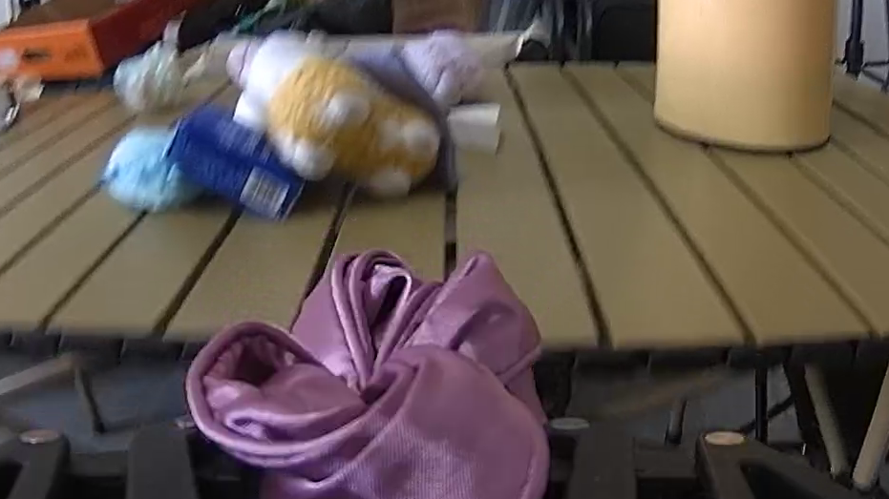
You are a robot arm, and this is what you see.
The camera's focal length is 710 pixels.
width of the fluffy white-and-yellow plush toy? Measure in cm. Tell me briefly.
roughly 6cm

